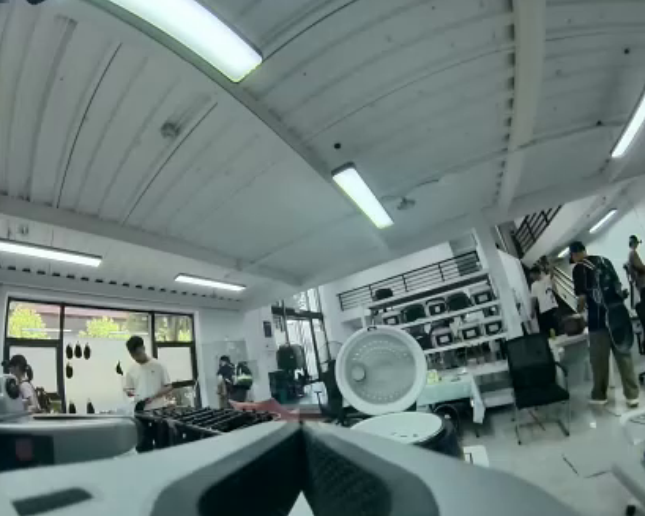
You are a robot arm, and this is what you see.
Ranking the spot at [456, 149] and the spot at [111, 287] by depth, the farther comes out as the spot at [111, 287].
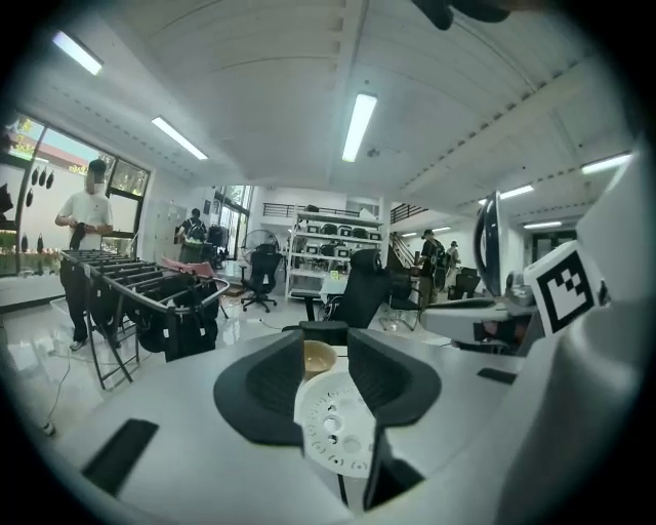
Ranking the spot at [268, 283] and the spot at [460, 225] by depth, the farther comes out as the spot at [460, 225].
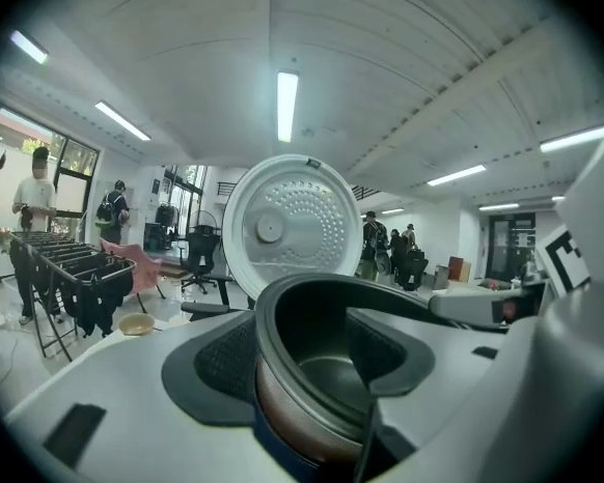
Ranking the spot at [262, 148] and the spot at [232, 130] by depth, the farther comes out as the spot at [262, 148].
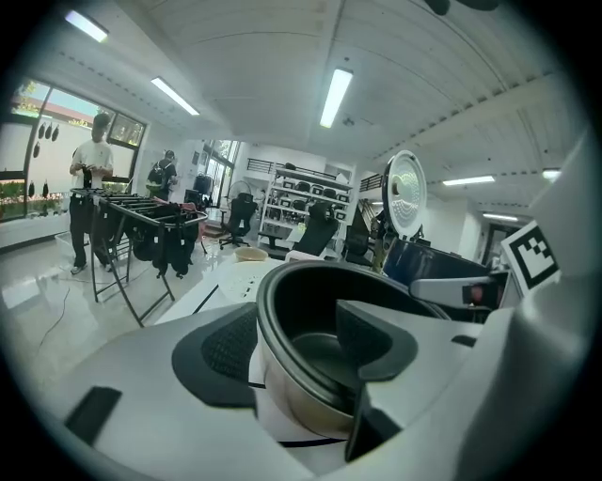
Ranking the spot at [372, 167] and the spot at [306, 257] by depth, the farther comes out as the spot at [372, 167].
